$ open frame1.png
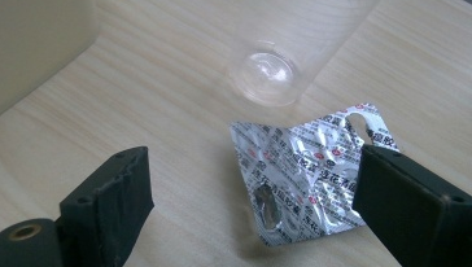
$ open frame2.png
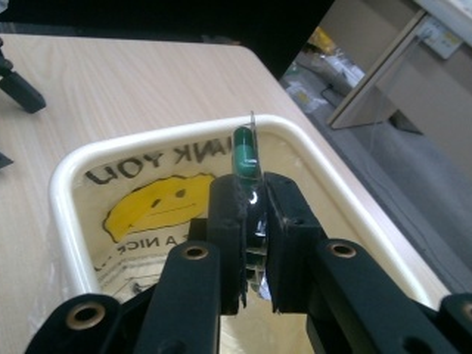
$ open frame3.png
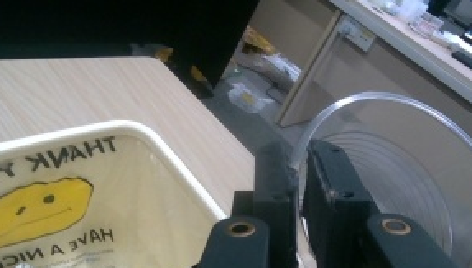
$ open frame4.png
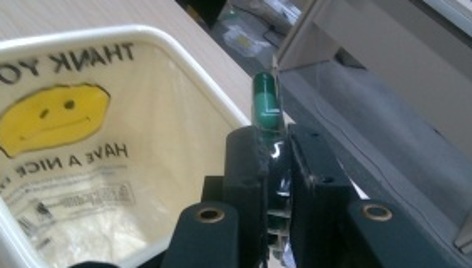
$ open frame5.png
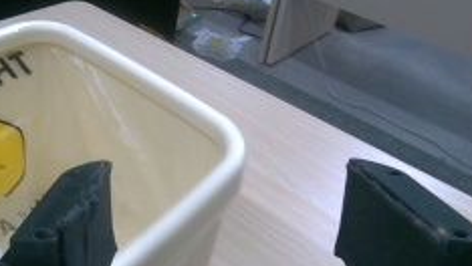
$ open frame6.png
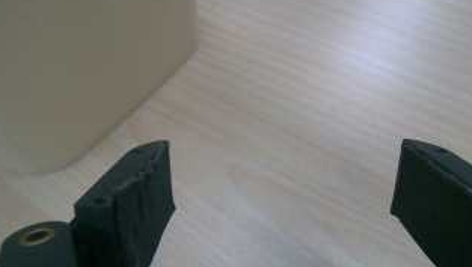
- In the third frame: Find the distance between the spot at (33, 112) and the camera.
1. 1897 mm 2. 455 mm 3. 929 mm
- 2. 455 mm
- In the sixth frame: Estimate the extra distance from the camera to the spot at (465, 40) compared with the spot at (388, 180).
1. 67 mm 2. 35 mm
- 1. 67 mm
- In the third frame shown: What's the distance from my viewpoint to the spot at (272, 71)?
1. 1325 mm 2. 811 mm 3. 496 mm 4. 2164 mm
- 4. 2164 mm
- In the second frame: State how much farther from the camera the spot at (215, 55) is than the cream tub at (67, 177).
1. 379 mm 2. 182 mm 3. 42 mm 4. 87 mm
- 1. 379 mm
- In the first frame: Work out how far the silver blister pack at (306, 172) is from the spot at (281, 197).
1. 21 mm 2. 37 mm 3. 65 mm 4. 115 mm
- 1. 21 mm
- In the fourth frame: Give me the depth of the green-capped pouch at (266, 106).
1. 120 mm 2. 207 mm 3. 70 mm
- 1. 120 mm
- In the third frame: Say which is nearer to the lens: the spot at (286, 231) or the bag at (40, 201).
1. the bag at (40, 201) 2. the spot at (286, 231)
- 2. the spot at (286, 231)
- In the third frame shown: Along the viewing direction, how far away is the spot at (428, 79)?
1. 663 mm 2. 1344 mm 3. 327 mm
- 2. 1344 mm
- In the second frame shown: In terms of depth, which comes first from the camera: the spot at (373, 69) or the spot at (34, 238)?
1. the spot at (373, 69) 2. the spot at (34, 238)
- 2. the spot at (34, 238)
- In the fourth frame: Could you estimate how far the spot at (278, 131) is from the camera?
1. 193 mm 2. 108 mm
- 2. 108 mm
